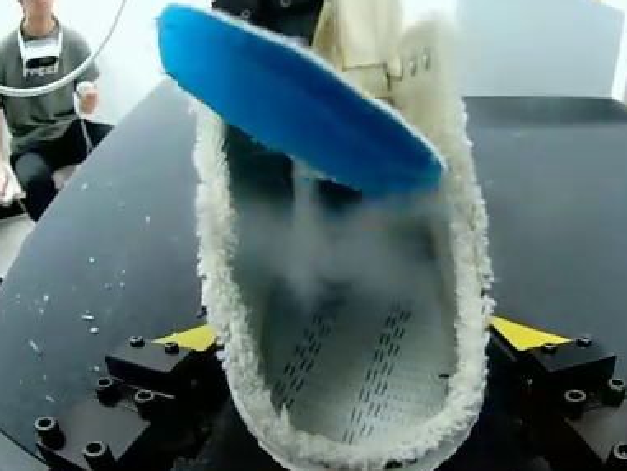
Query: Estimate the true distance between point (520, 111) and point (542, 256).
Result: About 22.4 cm.
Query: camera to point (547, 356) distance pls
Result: Depth: 6.5 cm.
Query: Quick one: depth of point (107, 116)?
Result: Estimated at 149.8 cm.
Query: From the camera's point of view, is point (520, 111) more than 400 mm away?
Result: no
